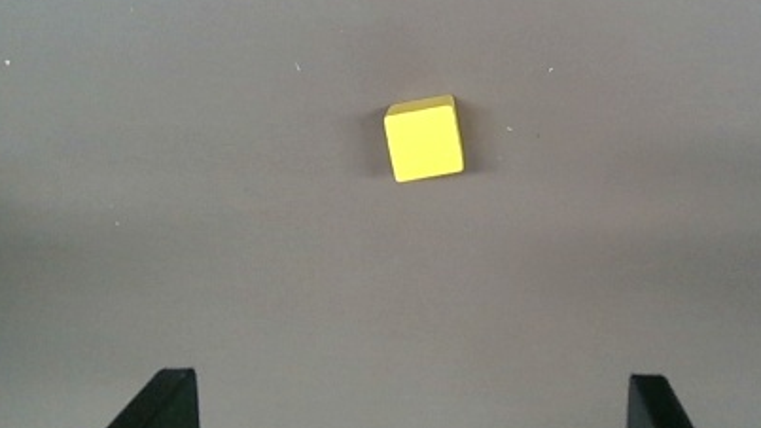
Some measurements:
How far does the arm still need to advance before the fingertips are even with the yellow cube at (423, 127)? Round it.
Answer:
36 centimetres
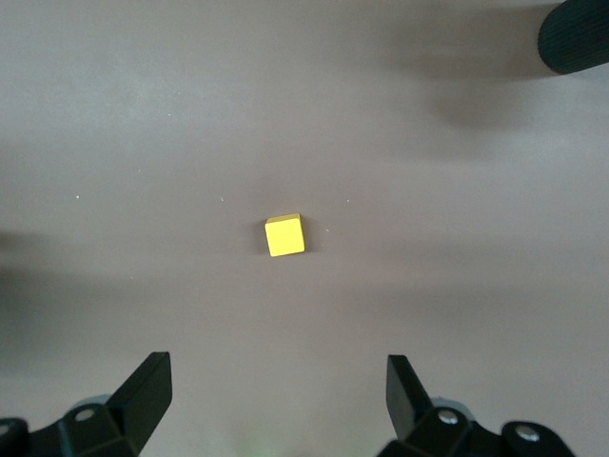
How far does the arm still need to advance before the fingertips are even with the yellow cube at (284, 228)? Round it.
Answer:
36 centimetres
